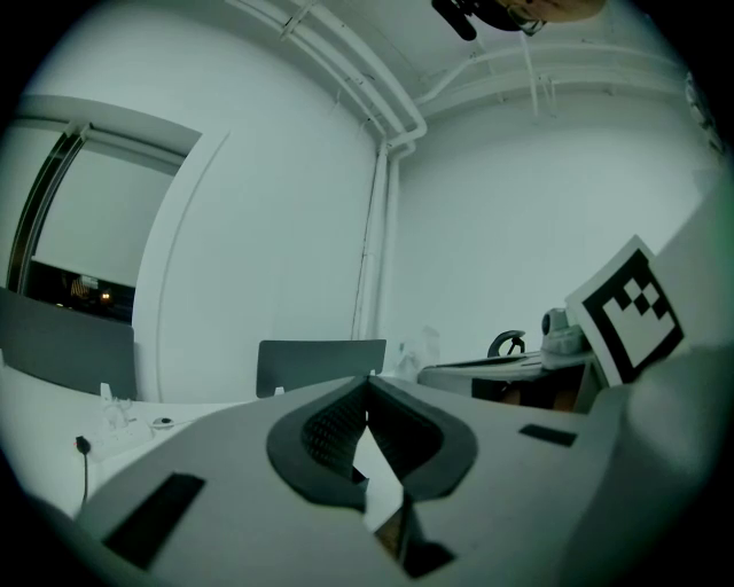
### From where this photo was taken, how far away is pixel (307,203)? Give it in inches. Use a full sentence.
Pixel (307,203) lies at roughly 33.0 inches from the camera.

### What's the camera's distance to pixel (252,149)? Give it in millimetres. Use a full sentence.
Looking through the camera, pixel (252,149) is about 585 millimetres away.

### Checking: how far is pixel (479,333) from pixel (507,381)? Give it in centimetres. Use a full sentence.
A straight line from pixel (479,333) to pixel (507,381) would be 106.9 centimetres long.

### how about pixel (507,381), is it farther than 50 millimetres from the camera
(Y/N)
Y

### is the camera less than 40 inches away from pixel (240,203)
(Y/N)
Y

